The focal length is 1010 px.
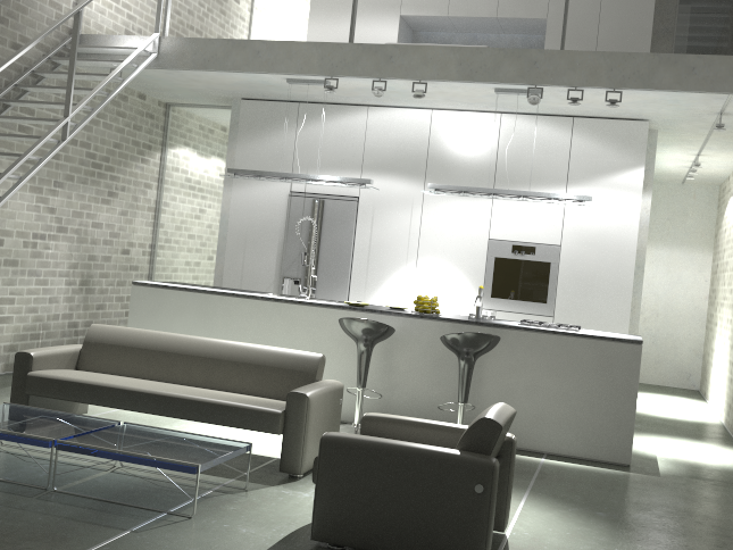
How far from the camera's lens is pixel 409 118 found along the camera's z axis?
33.9ft

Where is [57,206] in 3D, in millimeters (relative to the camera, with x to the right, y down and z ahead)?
(-3019, -670, 9665)

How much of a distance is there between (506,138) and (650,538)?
518 centimetres

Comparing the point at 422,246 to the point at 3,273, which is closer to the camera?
the point at 3,273

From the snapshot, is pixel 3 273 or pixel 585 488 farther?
pixel 3 273

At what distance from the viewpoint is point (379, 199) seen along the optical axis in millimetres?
10415

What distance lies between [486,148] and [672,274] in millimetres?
6140

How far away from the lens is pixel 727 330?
11938mm

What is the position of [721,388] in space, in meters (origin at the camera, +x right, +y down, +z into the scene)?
(4.12, 1.31, 12.08)

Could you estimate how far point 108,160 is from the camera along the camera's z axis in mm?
10535

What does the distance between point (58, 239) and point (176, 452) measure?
505cm

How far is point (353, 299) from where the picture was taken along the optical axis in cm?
1047

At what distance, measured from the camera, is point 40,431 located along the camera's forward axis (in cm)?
545

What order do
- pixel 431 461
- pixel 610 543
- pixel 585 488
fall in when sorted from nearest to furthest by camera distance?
pixel 431 461 → pixel 610 543 → pixel 585 488

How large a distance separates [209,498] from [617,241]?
5.66m

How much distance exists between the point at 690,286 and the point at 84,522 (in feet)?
39.6

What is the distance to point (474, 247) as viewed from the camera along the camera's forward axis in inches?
401

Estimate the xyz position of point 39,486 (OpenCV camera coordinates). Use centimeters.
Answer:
(-173, 112, 526)

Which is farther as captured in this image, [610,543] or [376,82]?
[376,82]

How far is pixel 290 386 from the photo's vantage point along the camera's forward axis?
6802 millimetres

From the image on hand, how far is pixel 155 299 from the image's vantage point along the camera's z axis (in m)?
8.95

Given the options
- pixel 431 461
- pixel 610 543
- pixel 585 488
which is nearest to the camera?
pixel 431 461

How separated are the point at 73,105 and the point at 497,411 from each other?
4.98m
